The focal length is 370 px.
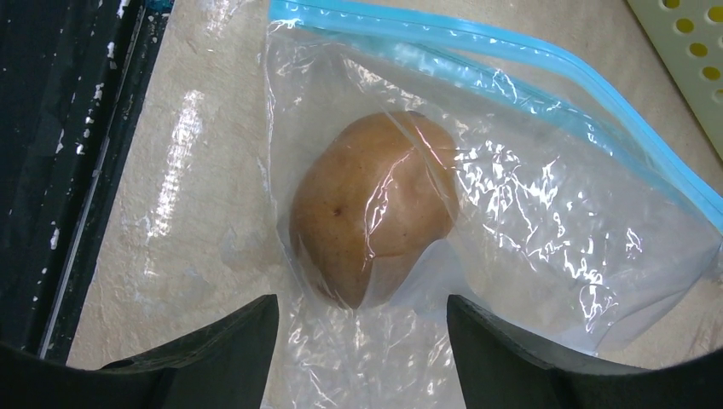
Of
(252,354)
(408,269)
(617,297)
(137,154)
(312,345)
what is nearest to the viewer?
(252,354)

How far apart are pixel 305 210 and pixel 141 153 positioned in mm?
90

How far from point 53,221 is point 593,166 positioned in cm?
27.7

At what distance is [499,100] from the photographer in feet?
0.640

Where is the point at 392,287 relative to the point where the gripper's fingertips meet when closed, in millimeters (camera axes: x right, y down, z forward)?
(13, -3, 9)

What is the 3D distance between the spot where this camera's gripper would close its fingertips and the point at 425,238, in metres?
0.035

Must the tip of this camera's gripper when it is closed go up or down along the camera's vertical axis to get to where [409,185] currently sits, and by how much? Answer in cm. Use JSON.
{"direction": "up", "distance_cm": 4.5}

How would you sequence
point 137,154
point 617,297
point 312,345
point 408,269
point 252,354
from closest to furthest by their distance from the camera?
point 252,354, point 408,269, point 137,154, point 312,345, point 617,297

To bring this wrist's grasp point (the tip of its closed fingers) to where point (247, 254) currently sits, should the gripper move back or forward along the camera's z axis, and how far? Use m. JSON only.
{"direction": "forward", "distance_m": 0.041}

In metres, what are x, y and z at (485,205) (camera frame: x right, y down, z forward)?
(0.064, -0.002, 0.201)

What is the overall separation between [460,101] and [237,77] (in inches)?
4.42

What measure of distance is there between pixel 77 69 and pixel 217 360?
0.154m

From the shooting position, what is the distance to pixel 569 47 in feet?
0.663

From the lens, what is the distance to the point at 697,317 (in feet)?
0.795

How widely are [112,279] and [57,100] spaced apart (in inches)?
3.35

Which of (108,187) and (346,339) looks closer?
(108,187)

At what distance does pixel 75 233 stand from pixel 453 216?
0.174 m

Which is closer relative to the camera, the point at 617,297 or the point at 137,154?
the point at 137,154

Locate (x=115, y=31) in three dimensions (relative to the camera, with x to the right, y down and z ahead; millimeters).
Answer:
(-112, -79, 162)

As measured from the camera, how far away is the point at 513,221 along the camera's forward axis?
0.670 ft

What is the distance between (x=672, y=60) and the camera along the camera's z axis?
20.4 cm

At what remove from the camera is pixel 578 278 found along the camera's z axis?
0.213 meters

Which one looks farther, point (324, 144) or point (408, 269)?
point (324, 144)

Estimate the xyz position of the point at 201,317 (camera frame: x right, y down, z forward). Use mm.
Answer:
(-85, 55, 187)

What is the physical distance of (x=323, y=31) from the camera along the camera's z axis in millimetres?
163

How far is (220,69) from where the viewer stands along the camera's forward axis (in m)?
0.174

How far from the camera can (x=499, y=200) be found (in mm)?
202
